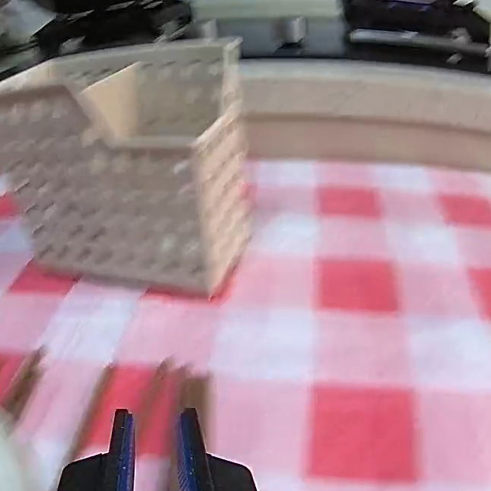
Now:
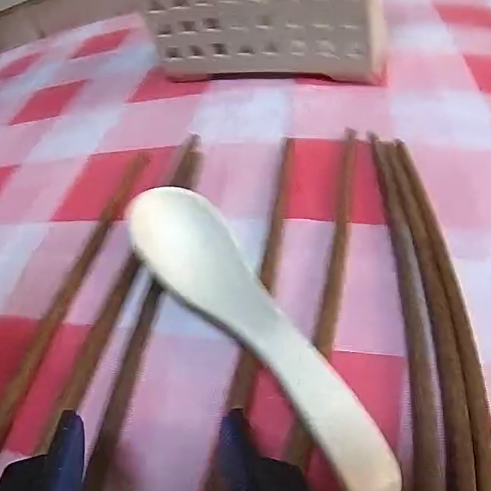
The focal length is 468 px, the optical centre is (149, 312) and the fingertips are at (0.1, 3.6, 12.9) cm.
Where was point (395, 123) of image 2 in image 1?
[213, 350]
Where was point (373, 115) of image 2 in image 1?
[195, 340]
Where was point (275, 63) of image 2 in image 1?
[127, 273]
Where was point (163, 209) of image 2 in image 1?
out of view
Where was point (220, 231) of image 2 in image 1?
[19, 466]
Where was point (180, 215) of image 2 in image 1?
out of view
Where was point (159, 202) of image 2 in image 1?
out of view
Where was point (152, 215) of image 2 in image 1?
out of view
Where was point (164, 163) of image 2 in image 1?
[11, 374]
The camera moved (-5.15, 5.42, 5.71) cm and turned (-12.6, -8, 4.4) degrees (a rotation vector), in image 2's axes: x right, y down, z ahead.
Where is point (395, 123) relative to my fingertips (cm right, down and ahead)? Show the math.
In image 1: (213, 350)
Lens distortion: too large to triangulate
Depth: about 19.7 cm
Right of the camera: about 12.3 cm
Down from the camera: about -9.4 cm
From the fingertips = (right, down, depth) - fingertips = (12.3, -9.4, 19.7) - (0.1, 3.6, 12.9) = (12.2, -13.0, 6.8) cm
Is that point where the fingertips would close? no
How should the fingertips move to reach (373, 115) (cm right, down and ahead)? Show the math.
In image 1: (195, 340)
Lens distortion: too large to triangulate
Depth: about 20.5 cm
Right of the camera: about 11.5 cm
Down from the camera: about -10.1 cm
From the fingertips = (right, down, depth) - fingertips = (11.5, -10.1, 20.5) - (0.1, 3.6, 12.9) = (11.4, -13.7, 7.6) cm
Is that point where the fingertips would close? no
